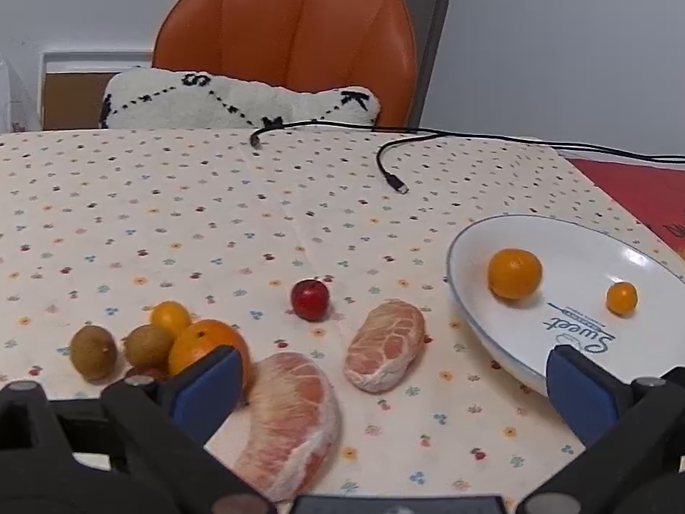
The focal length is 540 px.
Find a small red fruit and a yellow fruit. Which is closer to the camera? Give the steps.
Small red fruit: at (308, 295), depth ≈ 31.6 cm
Yellow fruit: at (516, 272), depth ≈ 35.5 cm
Compare the depths: 31.6 < 35.5
Closer: small red fruit
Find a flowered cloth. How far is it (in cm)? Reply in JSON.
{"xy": [45, 233], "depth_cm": 32.7}
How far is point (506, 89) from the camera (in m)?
1.57
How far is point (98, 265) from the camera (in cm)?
31.4
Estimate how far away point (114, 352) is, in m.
0.24
